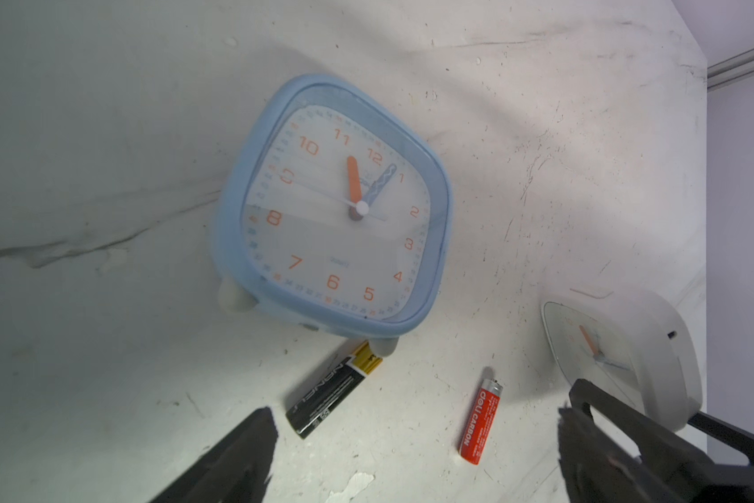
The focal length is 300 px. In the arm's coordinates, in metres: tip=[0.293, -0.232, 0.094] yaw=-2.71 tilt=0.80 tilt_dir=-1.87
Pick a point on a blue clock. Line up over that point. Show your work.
Blue clock: at (332, 227)
Spot straight below the gripper: (347, 378)
Gap right in the picture ≈ -0.017 m
Gap up in the picture ≈ 0.063 m
Picture right, in the arm's axes = (cos(yaw), sin(yaw)) = (cos(-2.71), sin(-2.71)) = (-0.908, -0.418)
Picture up, in the arm's axes = (-sin(yaw), cos(yaw)) = (0.418, -0.908)
Move = gap right × picture right + gap up × picture up = -0.017 × (-0.908, -0.418) + 0.063 × (0.418, -0.908) = (0.042, -0.050) m
Target = tip + move = (0.293, -0.232) + (0.042, -0.050) = (0.335, -0.282) m
Distance to move = √(0.042² + (-0.050)²) = 0.065 m
Lined up before moving (within 0.02 m)? 0.065 ≥ 0.02, so no
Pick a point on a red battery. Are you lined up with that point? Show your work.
Red battery: at (487, 400)
Spot straight below the gripper: (347, 378)
Gap right in the picture ≈ 0.098 m
Gap up in the picture ≈ -0.030 m
Picture right, in the arm's axes = (cos(yaw), sin(yaw)) = (cos(-2.71), sin(-2.71)) = (-0.908, -0.418)
Picture up, in the arm's axes = (-sin(yaw), cos(yaw)) = (0.418, -0.908)
Move = gap right × picture right + gap up × picture up = 0.098 × (-0.908, -0.418) + (-0.030) × (0.418, -0.908) = (-0.102, -0.014) m
Target = tip + move = (0.293, -0.232) + (-0.102, -0.014) = (0.191, -0.246) m
Distance to move = √((-0.102)² + (-0.014)²) = 0.103 m
Lined up (within 0.02 m)? 0.103 ≥ 0.02, so no
